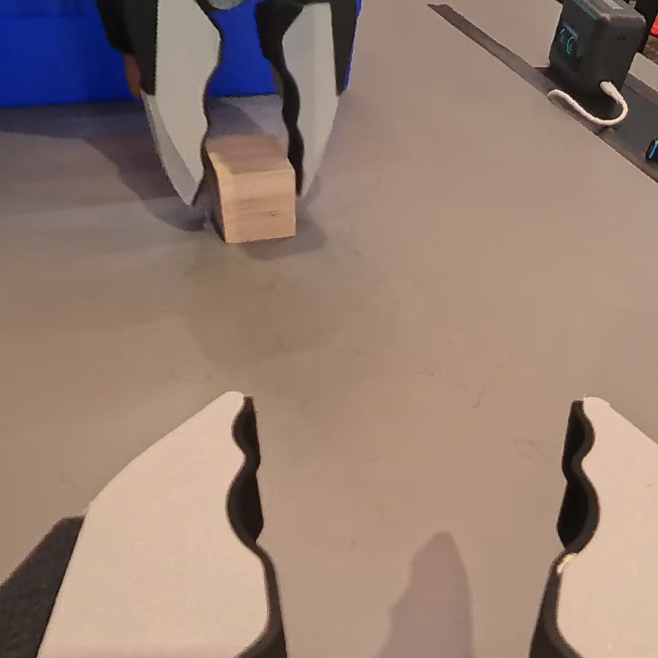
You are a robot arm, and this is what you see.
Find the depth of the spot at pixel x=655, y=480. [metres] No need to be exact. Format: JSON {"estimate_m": 0.09}
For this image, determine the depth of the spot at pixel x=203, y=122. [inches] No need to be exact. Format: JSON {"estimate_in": 12}
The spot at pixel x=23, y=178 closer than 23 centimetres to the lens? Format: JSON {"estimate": false}
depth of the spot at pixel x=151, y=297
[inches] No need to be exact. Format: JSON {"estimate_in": 12}
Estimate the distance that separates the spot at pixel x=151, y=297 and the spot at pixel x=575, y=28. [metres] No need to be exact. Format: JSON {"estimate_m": 0.45}
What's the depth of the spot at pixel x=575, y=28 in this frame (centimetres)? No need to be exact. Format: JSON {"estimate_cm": 54}
